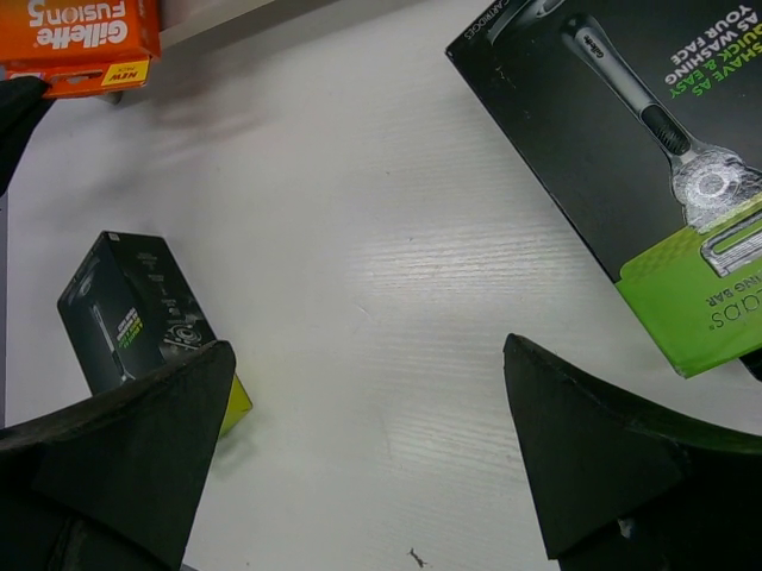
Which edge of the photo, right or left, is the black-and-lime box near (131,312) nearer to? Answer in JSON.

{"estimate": "left"}

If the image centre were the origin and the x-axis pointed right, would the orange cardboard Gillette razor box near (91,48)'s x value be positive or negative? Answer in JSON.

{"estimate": "negative"}

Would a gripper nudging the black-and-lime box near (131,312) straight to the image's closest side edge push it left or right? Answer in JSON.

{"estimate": "left"}

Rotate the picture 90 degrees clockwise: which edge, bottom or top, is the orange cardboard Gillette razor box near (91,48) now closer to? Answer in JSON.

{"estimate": "top"}

